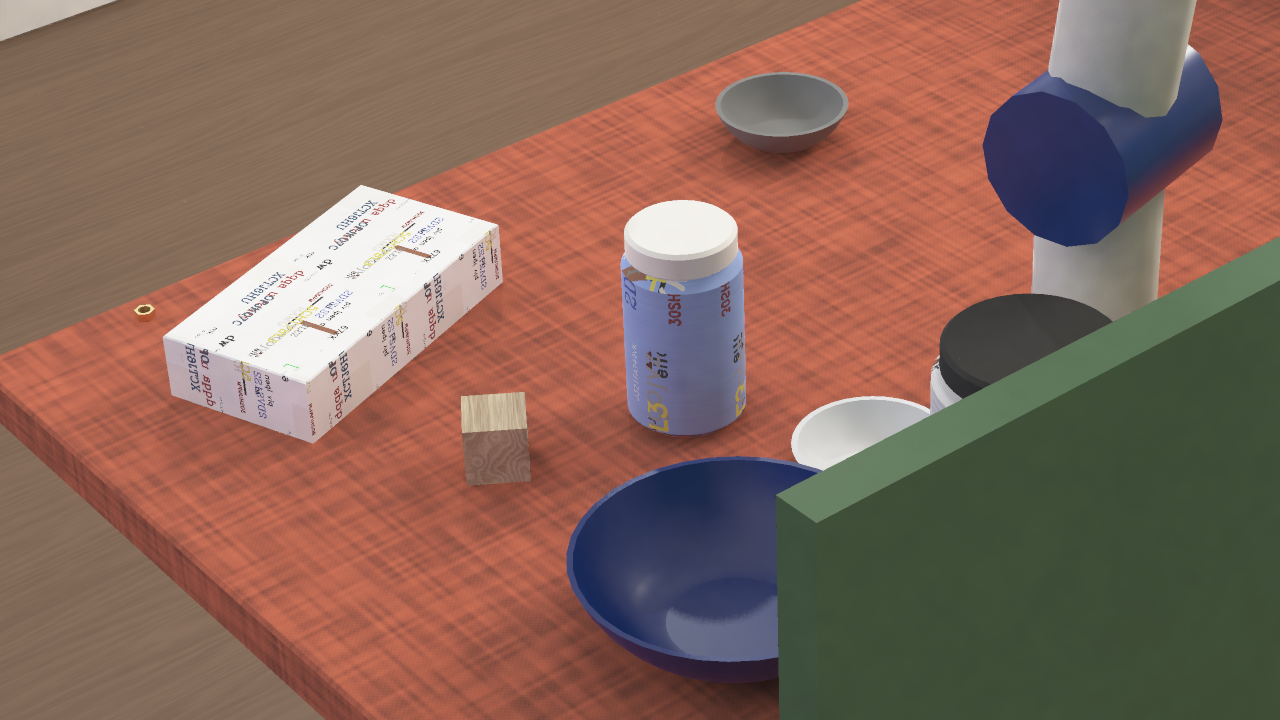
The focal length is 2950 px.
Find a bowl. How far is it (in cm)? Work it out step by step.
Position in the image: (781, 110)
Edges: (717, 112), (845, 112)
Size in the image = 845 − 717 = 128 px
Actual size ≈ 7.5 cm
Distance from the camera = focal length × actual size / size in the image = 2950 × 7.5 / 128 = 172.9 cm
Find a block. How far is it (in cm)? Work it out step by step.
Position in the image: (495, 438)
Edges: (492, 394), (498, 482)
Size in the image = √((498 − 492)² + (482 − 394)²) = 88 px
Actual size ≈ 4.4 cm
Distance from the camera = focal length × actual size / size in the image = 2950 × 4.4 / 88 = 147.5 cm
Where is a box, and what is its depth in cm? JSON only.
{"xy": [333, 312], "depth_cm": 152.5}
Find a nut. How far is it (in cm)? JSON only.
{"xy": [144, 313], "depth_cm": 159.2}
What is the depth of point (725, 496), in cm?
139.6
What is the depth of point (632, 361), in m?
1.470
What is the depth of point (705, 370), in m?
1.457
